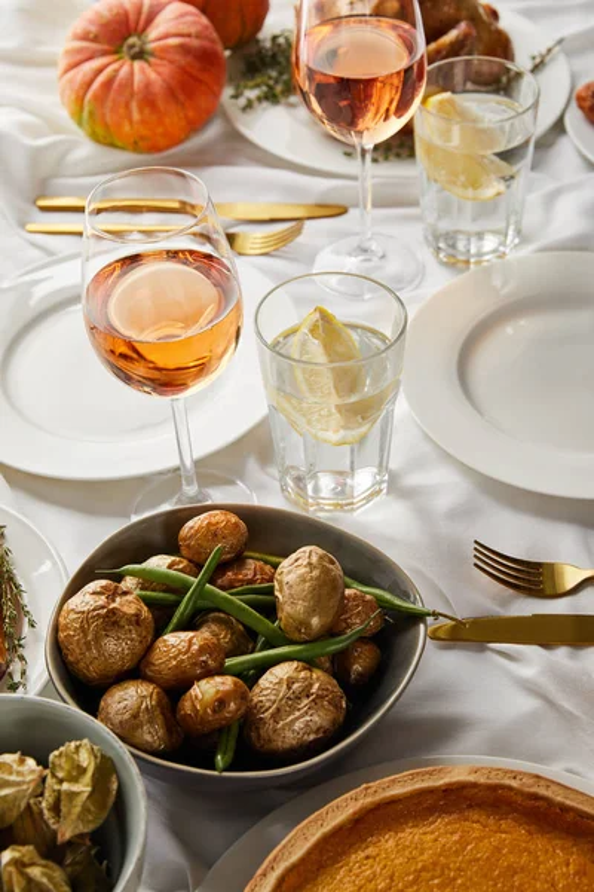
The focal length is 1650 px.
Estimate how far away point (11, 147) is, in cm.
118.0
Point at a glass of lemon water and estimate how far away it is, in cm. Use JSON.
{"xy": [330, 385], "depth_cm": 90.0}
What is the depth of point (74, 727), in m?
0.728
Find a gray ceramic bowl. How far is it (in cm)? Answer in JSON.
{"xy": [269, 541], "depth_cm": 87.5}
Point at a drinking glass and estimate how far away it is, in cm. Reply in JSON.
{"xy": [164, 306], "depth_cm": 88.6}
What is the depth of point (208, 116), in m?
1.213
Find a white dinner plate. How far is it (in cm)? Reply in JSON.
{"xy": [330, 152], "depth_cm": 118.9}
